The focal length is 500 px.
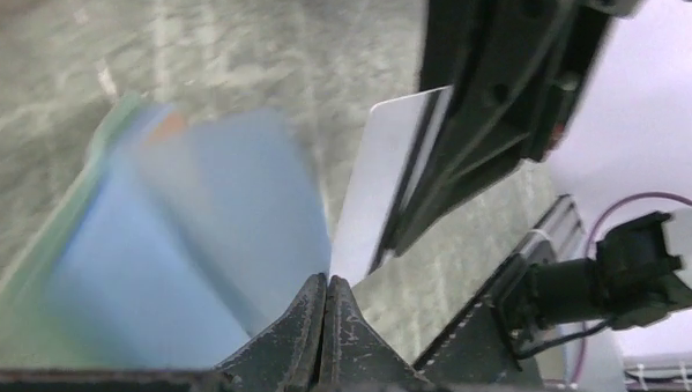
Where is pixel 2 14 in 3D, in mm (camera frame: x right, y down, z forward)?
(-131, -69, 194)

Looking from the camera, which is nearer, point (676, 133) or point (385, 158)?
point (385, 158)

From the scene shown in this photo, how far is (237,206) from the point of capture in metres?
0.253

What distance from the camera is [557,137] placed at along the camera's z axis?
22.5 cm

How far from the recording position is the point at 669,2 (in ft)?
2.055

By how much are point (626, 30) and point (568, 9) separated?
59.5 centimetres

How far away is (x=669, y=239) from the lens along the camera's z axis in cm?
41.5

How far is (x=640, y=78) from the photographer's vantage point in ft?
2.180

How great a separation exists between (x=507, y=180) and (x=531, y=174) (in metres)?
0.098

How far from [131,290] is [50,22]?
0.374 feet

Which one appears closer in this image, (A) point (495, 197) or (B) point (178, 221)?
(B) point (178, 221)

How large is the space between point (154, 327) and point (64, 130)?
0.282 feet

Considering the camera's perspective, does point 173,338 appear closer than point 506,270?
Yes

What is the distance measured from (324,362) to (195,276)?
0.154 meters

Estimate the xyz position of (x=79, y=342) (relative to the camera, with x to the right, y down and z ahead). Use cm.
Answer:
(-9.7, 5.3, 17.8)

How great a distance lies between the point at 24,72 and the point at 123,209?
6.3 centimetres

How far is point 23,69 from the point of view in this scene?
7.62 inches

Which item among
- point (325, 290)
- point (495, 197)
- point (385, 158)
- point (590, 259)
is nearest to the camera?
point (325, 290)

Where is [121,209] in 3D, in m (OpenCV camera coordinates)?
(-0.092, 0.006, 0.206)

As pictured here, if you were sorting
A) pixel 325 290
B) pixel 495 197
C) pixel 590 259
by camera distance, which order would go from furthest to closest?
1. pixel 495 197
2. pixel 590 259
3. pixel 325 290

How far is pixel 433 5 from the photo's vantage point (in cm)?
19.0

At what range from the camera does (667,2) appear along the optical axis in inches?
24.70

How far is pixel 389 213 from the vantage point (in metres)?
0.200
